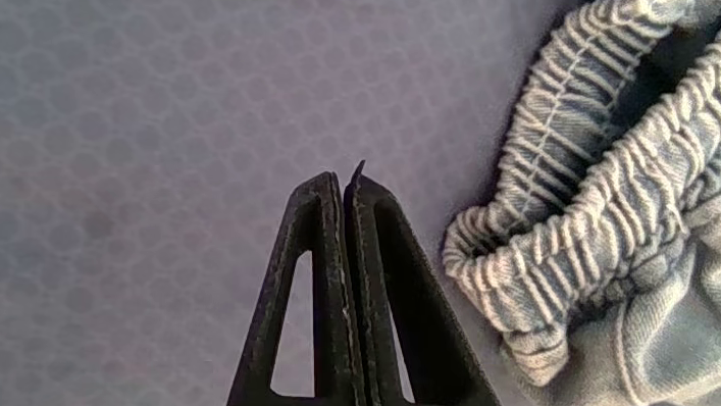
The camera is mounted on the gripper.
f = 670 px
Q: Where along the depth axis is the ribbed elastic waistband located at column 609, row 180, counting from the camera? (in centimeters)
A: 19.4
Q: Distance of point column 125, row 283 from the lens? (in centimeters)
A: 14.2
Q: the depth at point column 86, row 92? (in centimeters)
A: 12.6
